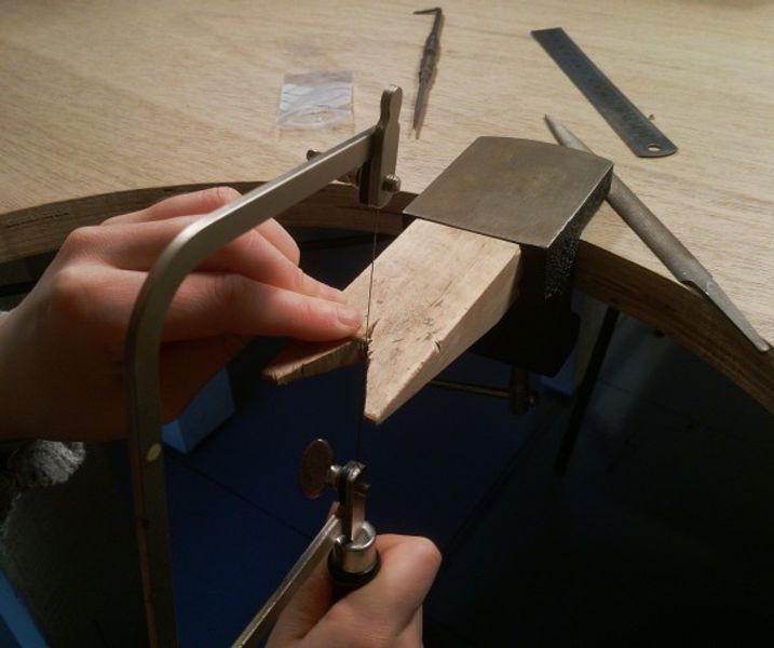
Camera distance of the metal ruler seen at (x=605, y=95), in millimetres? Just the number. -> 815
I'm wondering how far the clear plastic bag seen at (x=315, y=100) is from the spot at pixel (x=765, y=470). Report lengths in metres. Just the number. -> 0.710
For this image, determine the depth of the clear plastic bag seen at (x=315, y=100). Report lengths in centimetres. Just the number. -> 78.9
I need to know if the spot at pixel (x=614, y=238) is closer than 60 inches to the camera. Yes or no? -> Yes.
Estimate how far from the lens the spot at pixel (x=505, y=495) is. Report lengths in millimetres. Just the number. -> 1176
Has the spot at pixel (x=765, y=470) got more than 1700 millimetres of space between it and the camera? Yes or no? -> No.
